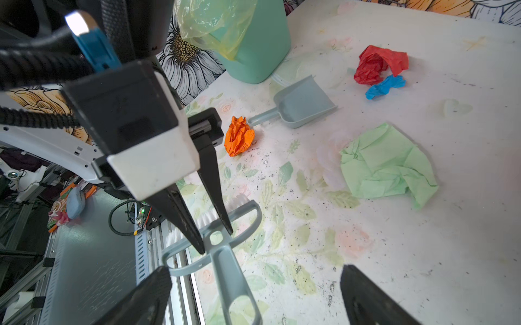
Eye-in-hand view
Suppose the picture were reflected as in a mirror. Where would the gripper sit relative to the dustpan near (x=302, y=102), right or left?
Right
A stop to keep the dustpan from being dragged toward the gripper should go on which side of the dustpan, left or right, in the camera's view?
Left
